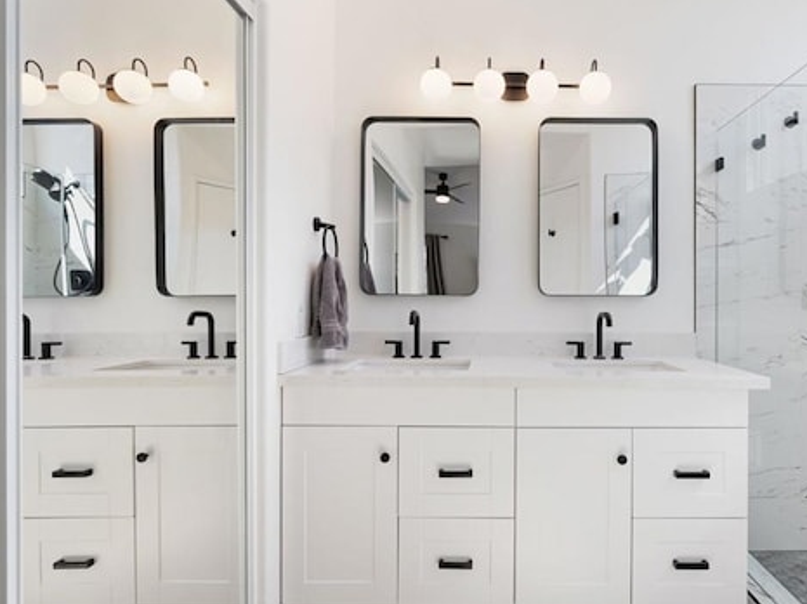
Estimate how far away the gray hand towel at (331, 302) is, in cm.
234.4
